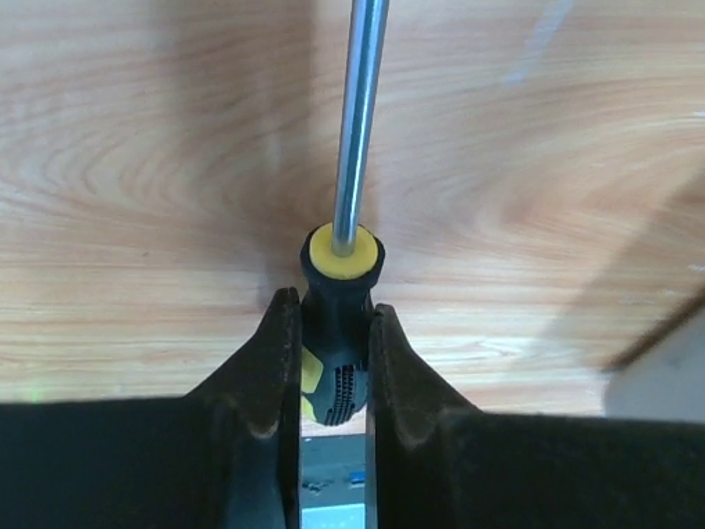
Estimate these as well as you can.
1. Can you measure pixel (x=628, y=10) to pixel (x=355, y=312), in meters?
Around 0.082 m.
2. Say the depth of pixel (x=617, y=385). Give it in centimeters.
I'd say 23.5 cm.
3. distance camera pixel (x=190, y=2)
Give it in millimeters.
Depth: 88 mm.
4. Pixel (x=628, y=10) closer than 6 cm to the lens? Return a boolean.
False
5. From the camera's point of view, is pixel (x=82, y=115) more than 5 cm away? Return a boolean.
True
